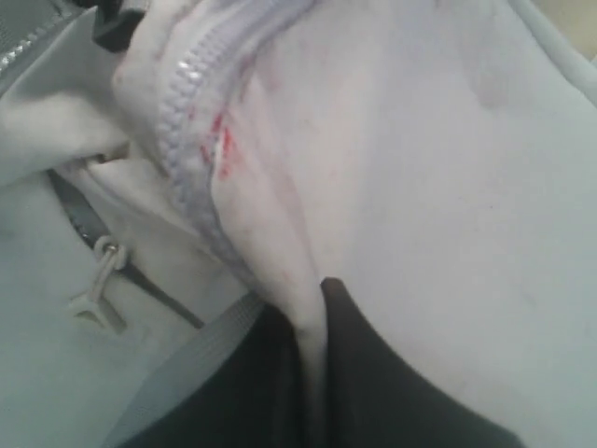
Would pixel (x=247, y=365) be more than 3.5 cm from the camera in this shot?
=> yep
Would pixel (x=394, y=367) be more than 4 cm from the camera in this shot?
=> yep
Would pixel (x=423, y=388) be more than 10 cm from the camera in this shot?
=> nope
Would pixel (x=391, y=402) be more than 4 cm from the camera in this shot?
=> yep
Would pixel (x=333, y=316) be more than 20 cm from the camera in this shot?
=> nope
Would pixel (x=227, y=414) be more than 3.3 cm from the camera in this shot?
=> yep
depth from camera for pixel (x=202, y=395)
[cm] Roughly is fine.
=> About 7 cm from the camera.
